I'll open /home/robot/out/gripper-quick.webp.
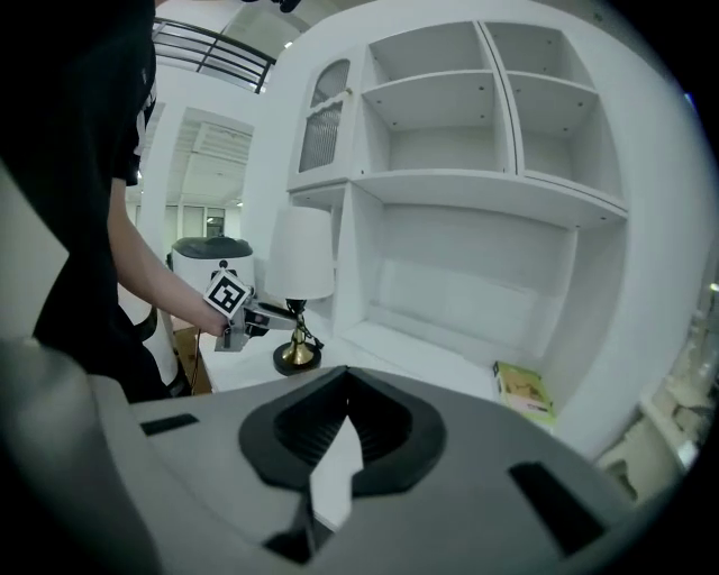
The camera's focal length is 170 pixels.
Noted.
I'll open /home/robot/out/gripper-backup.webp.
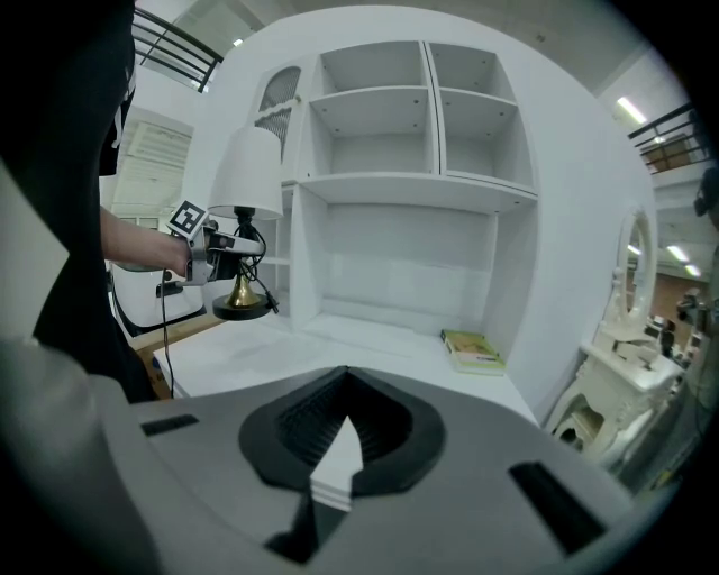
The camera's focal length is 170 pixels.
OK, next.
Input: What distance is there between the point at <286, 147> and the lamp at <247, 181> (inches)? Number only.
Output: 12.4
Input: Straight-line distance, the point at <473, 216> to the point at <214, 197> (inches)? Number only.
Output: 31.0
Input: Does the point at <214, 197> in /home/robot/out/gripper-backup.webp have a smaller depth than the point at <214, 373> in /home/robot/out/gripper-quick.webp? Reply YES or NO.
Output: YES
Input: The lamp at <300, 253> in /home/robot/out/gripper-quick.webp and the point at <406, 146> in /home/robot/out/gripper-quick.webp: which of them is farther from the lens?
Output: point at <406, 146> in /home/robot/out/gripper-quick.webp
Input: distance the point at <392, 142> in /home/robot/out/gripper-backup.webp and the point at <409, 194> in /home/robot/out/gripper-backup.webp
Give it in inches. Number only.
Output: 12.1
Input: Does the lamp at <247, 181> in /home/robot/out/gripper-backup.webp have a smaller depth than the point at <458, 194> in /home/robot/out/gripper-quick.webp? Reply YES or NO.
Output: YES
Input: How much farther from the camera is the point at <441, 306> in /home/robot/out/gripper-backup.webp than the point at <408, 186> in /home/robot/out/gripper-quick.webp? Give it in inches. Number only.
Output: 9.4
